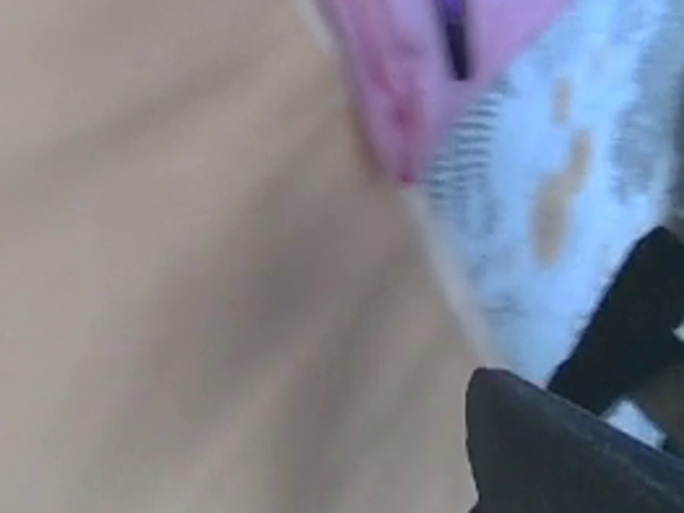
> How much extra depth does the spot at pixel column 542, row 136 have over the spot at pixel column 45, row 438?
approx. 0.232 m
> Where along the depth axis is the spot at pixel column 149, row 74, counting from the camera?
approx. 0.264 m
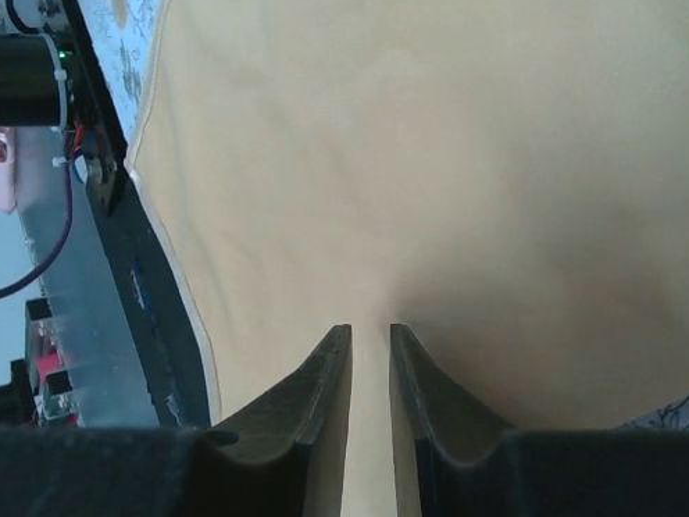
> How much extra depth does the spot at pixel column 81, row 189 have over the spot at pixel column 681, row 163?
approx. 0.381 m
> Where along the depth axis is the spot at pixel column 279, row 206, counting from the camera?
approx. 0.205 m
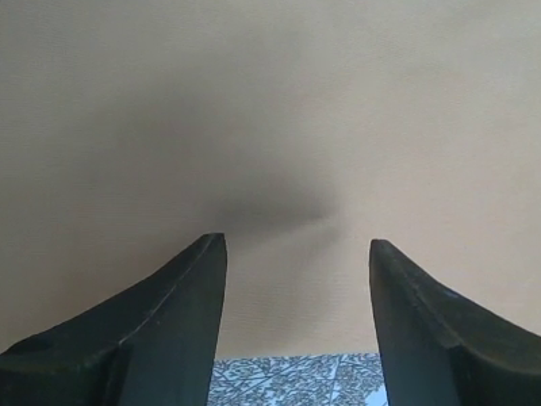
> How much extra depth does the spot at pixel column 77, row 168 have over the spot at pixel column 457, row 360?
approx. 0.065 m
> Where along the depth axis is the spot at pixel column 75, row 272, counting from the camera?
approx. 0.152 m
